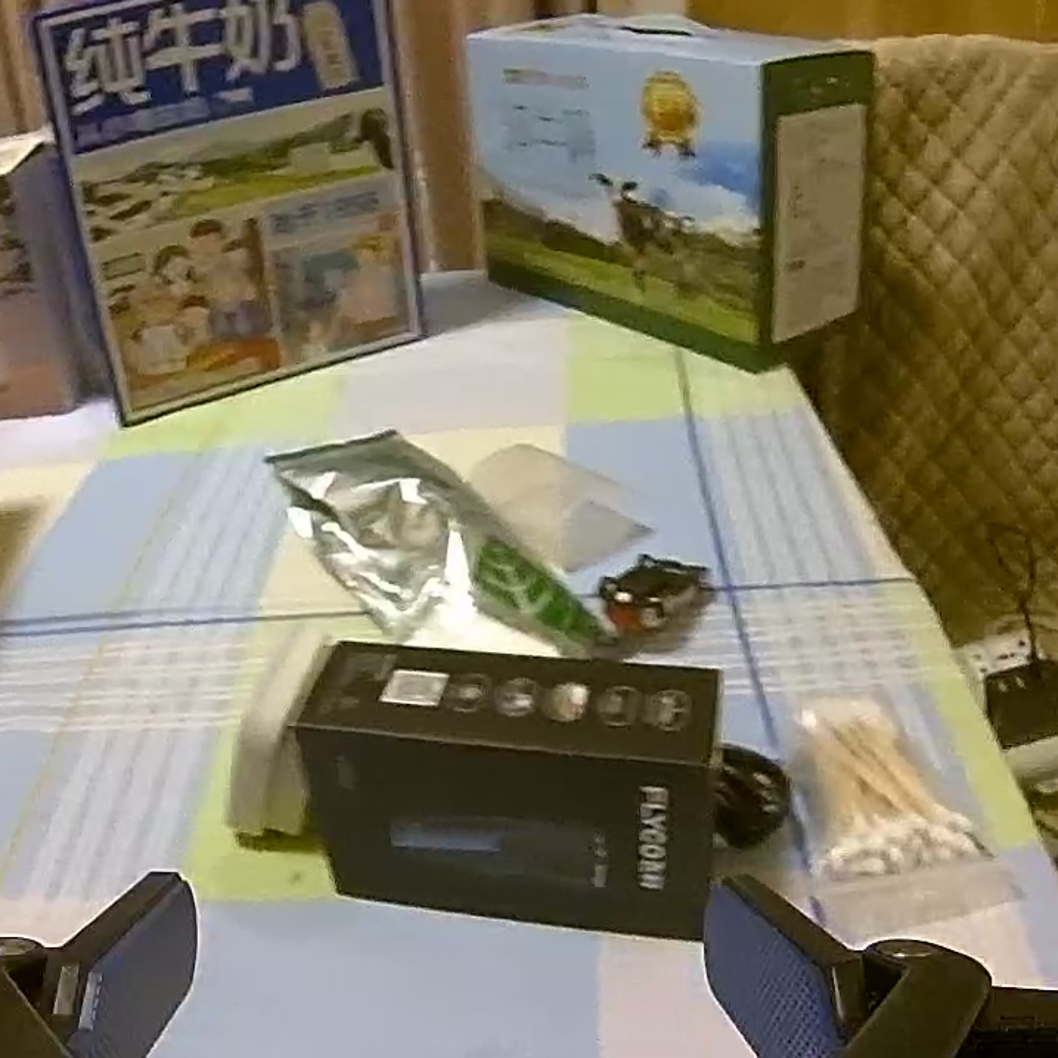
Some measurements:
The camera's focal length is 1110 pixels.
In the frame, the quilted chair at column 1043, row 272 relative to the black carton at column 512, row 776 is on the right.
Looking at the image, the power strip at column 1043, row 717 is positioned relative to the quilted chair at column 1043, row 272 in this vertical direction: down.
The horizontal direction the black carton at column 512, row 776 must move in the image to reach the power strip at column 1043, row 717 is right.
Looking at the image, the black carton at column 512, row 776 is positioned relative to the quilted chair at column 1043, row 272 in this vertical direction: down.
Distance to the camera of the black carton at column 512, row 776, compared with the power strip at column 1043, row 717: closer.
